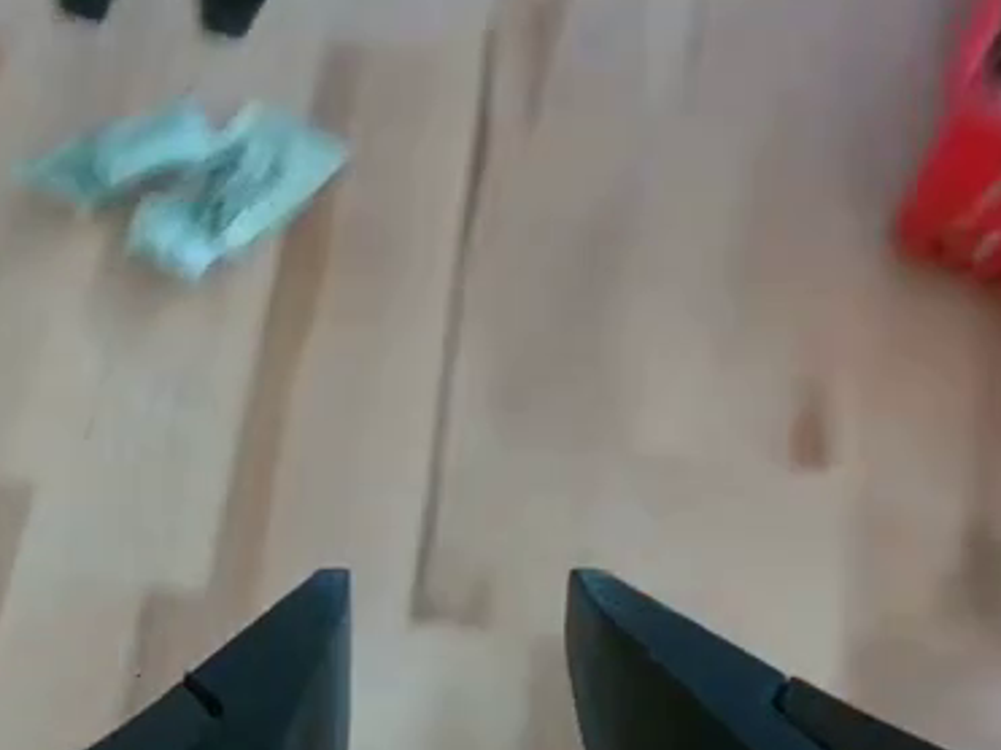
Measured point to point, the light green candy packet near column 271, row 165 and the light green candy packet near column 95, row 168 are 4 cm apart.
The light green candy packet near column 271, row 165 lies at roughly 22 cm from the camera.
